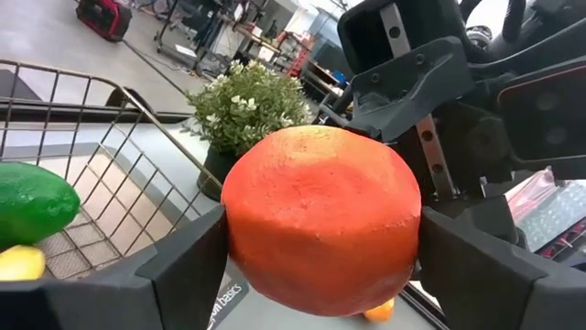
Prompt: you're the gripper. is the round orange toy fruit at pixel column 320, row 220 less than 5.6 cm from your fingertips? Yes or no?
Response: yes

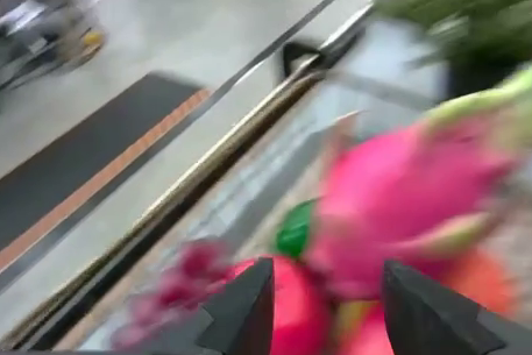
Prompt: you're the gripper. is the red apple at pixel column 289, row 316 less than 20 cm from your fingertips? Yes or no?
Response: yes

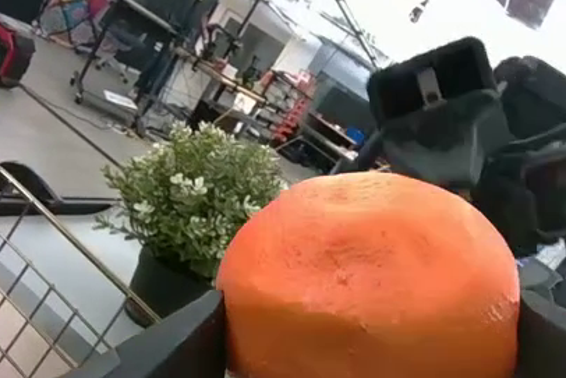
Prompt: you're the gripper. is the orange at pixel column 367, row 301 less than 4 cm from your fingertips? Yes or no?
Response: yes

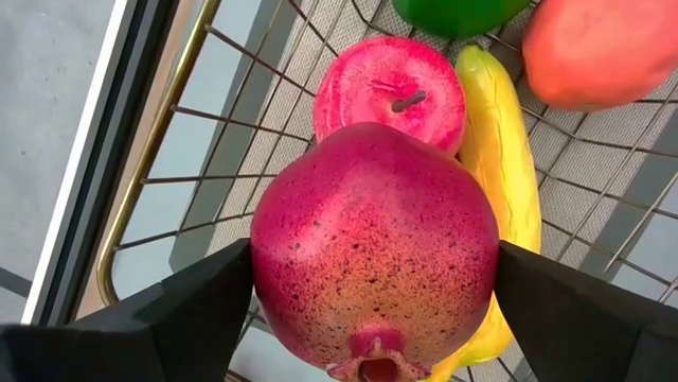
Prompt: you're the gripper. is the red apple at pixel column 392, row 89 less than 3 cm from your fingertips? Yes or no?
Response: no

